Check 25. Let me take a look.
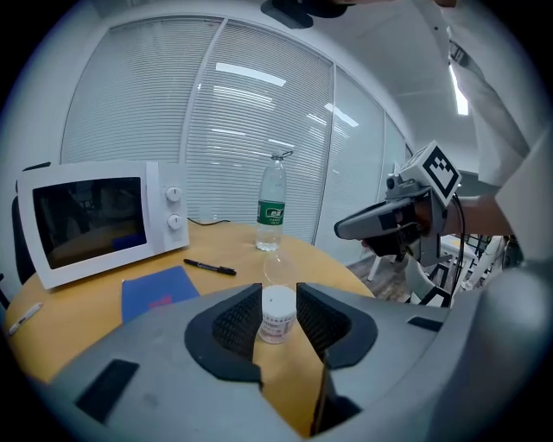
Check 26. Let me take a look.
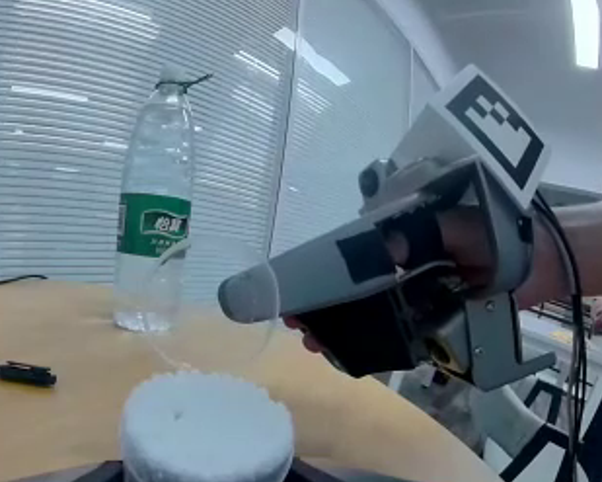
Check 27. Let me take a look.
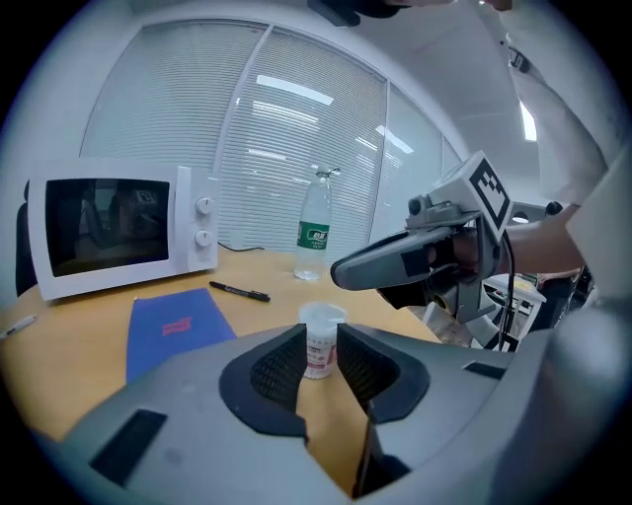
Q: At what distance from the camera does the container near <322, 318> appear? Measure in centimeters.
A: 14.5
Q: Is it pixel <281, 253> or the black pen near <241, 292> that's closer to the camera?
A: black pen near <241, 292>
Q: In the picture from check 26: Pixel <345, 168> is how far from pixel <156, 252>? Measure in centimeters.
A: 130.6
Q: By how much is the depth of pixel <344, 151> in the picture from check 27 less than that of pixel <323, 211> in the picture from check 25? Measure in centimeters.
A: 28.4
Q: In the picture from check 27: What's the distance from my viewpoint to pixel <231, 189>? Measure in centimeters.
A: 68.9
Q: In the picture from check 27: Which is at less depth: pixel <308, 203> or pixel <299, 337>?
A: pixel <299, 337>
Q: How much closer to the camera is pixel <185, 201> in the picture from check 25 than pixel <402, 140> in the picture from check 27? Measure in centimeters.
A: 73.6
